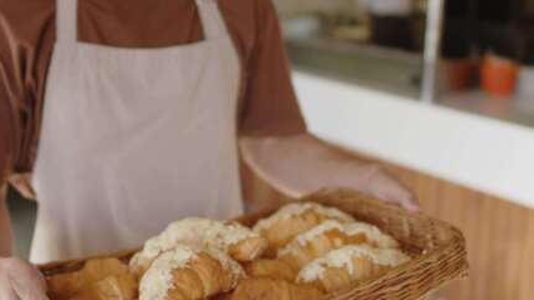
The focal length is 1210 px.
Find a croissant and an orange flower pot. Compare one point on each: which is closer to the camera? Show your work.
Croissant: at (201, 239), depth ≈ 149.3 cm
Orange flower pot: at (498, 75), depth ≈ 313.8 cm
Depths: 149.3 < 313.8
Closer: croissant
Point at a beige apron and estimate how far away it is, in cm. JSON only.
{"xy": [134, 131], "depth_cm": 176.0}
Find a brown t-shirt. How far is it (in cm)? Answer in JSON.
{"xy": [105, 15], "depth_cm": 175.0}
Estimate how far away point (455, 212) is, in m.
2.97
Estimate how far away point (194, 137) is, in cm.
180.9
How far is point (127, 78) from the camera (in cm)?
174.4
